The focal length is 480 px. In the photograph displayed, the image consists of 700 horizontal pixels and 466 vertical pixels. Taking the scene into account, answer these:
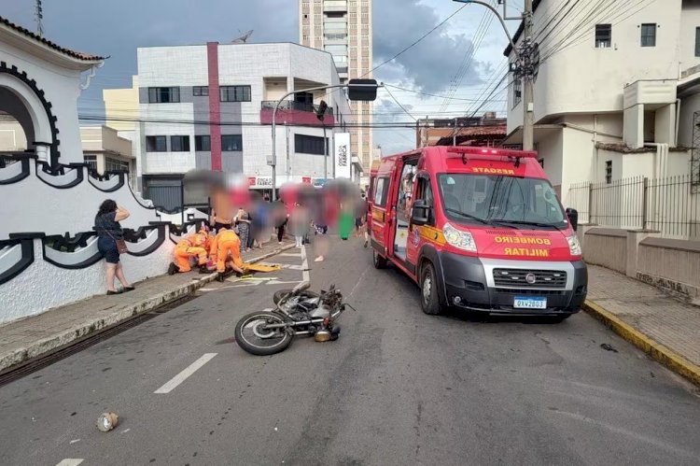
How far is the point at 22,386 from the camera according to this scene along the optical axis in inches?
190

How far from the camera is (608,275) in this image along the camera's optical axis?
33.6 ft

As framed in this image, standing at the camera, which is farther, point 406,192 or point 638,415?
point 406,192

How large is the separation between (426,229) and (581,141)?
46.4 ft

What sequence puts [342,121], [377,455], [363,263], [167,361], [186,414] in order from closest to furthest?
1. [377,455]
2. [186,414]
3. [167,361]
4. [363,263]
5. [342,121]

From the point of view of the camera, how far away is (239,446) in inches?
133

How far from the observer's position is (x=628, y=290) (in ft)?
28.6

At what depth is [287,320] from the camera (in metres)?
5.58

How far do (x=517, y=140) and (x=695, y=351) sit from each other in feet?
60.1

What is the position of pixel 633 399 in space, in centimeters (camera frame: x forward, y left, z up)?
(435, -256, -150)

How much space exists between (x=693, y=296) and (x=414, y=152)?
5190 mm

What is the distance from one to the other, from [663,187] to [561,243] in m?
4.58

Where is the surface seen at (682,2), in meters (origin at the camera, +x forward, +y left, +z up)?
(18.31, -12.65, 8.77)

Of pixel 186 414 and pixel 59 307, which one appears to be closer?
pixel 186 414

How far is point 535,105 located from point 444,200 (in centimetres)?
1479

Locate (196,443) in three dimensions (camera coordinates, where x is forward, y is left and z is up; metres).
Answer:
(3.45, 1.10, -1.51)

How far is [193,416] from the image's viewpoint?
389 centimetres

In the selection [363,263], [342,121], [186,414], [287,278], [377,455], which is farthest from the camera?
[342,121]

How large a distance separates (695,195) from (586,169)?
34.3 feet

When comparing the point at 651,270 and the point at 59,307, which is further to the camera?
the point at 651,270

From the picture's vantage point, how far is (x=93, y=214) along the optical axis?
1123 centimetres

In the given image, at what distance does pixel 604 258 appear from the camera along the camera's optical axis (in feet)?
36.9

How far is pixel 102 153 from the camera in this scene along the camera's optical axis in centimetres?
3319
